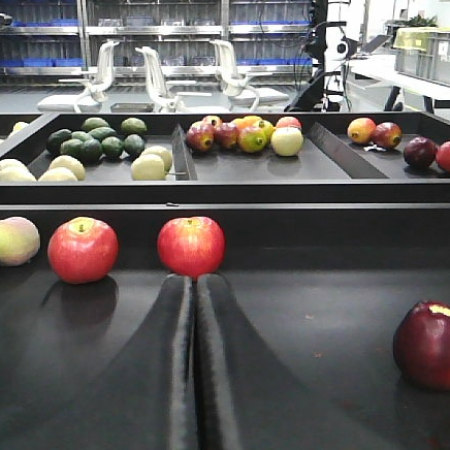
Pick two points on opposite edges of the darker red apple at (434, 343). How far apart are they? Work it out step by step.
Physical size ~ 8.4 cm
Edges: (434, 301), (434, 389)
Size in pixels = 389 - 301 = 88 px
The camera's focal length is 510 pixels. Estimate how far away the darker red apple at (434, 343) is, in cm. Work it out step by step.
Distance = focal length * physical size / size in pixels = 510 * 8.4 / 88 = 48.7 cm
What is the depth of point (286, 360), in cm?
57.1
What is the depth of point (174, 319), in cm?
9.4
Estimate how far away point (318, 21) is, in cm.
234.4
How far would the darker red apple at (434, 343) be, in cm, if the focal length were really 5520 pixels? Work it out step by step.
Distance = focal length * physical size / size in pixels = 5520 * 8.4 / 88 = 526.9 cm
